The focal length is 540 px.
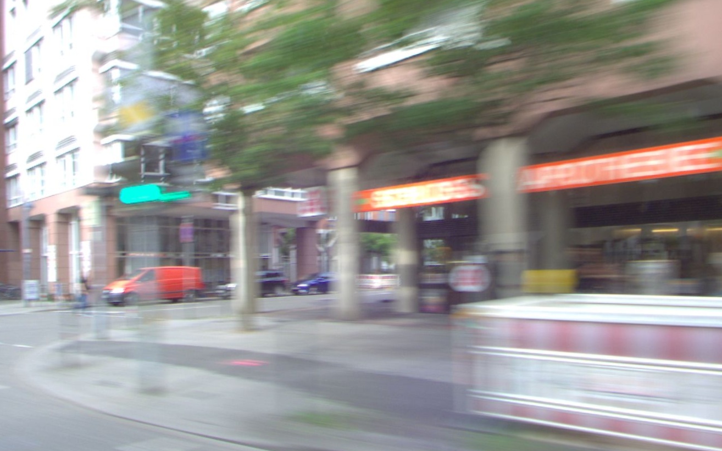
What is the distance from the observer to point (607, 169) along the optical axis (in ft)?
35.1

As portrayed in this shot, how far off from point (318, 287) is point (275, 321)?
19613 mm

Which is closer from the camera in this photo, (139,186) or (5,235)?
(139,186)

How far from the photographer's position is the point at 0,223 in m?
36.4

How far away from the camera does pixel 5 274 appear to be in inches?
1430

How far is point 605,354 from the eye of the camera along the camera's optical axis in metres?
4.25

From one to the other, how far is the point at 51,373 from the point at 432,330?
7.95 metres

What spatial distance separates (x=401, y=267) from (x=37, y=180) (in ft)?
86.5

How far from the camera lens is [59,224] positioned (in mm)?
30616

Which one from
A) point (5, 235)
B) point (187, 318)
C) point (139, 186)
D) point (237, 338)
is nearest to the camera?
point (139, 186)

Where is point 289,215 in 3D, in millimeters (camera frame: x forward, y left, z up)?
(35567, 4716, 642)

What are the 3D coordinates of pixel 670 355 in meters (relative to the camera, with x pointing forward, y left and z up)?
(3.98, -2.30, -0.93)

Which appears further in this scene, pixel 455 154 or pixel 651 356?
pixel 455 154

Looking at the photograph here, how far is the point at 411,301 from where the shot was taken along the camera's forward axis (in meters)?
17.0

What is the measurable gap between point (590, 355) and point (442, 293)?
45.1 ft

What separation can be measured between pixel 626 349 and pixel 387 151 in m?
6.11

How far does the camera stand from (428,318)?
1545 centimetres

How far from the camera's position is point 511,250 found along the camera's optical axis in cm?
1051

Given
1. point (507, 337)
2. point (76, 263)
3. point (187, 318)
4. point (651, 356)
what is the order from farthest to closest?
point (76, 263), point (187, 318), point (507, 337), point (651, 356)

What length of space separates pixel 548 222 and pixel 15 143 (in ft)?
119

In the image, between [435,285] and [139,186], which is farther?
[435,285]

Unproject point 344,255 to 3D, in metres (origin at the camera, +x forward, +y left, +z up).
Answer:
(15.28, 0.45, -0.81)

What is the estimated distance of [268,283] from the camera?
3185 cm
